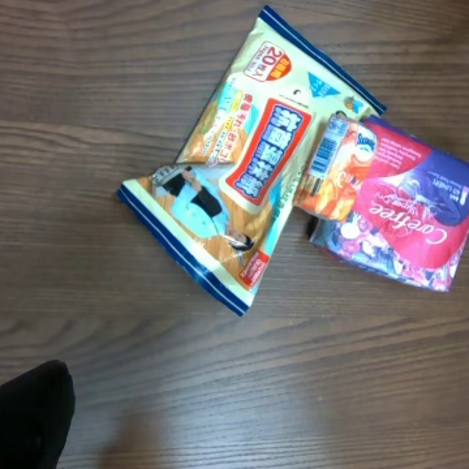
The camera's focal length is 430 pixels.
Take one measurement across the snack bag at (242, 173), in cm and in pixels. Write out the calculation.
Real size ≈ 21.6 cm
Opposite edges: (175, 258), (333, 62)
Size in the image = √((333 - 175)² + (258 - 62)²) = 252 px
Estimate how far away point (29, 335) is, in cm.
35.1
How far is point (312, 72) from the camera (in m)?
0.356
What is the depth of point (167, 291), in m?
0.375
